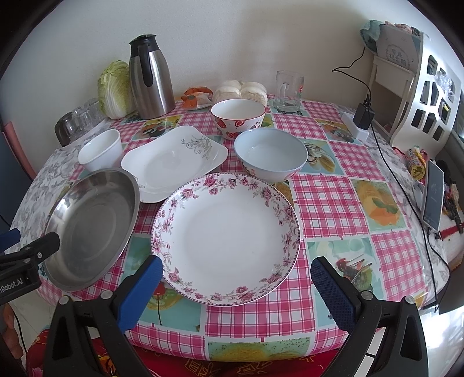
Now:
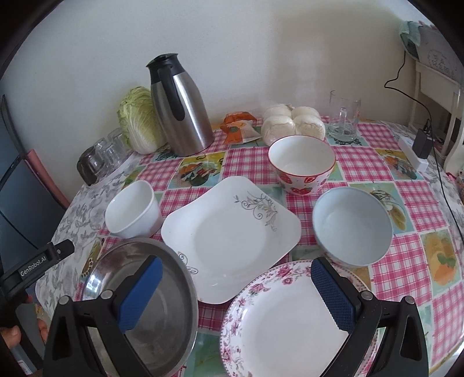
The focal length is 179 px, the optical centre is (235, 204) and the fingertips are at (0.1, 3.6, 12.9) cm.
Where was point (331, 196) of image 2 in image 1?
[254, 133]
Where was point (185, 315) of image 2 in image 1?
[129, 215]
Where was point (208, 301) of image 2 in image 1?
[147, 201]
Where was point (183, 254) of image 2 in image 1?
[135, 176]
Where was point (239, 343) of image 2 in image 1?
[169, 239]
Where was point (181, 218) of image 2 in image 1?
[138, 153]
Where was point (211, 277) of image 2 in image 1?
[154, 190]
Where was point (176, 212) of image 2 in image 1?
[134, 150]
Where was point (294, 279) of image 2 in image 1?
[219, 190]
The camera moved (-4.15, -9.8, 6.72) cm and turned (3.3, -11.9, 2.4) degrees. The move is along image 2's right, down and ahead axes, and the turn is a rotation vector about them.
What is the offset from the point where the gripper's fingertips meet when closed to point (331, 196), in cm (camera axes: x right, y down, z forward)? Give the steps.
Same point in image 1: (254, 133)
Lens distortion: too large to triangulate
Estimated depth ≈ 21.6 cm
Right of the camera ≈ 12.9 cm
Down from the camera ≈ -1.1 cm
From the fingertips = (right, down, depth) - fingertips = (12.9, -1.1, 21.6) - (0.1, 3.6, 12.9) = (12.8, -4.7, 8.7) cm
Between the fingers? no
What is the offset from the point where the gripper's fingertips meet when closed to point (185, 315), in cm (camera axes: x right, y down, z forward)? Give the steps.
Same point in image 1: (129, 215)
Lens distortion: too large to triangulate
Estimated depth ≈ 20.0 cm
Right of the camera ≈ -6.7 cm
Down from the camera ≈ 14.9 cm
From the fingertips = (right, down, depth) - fingertips = (-6.7, 14.9, 20.0) - (0.1, 3.6, 12.9) = (-6.8, 11.3, 7.1) cm
Between the fingers? no
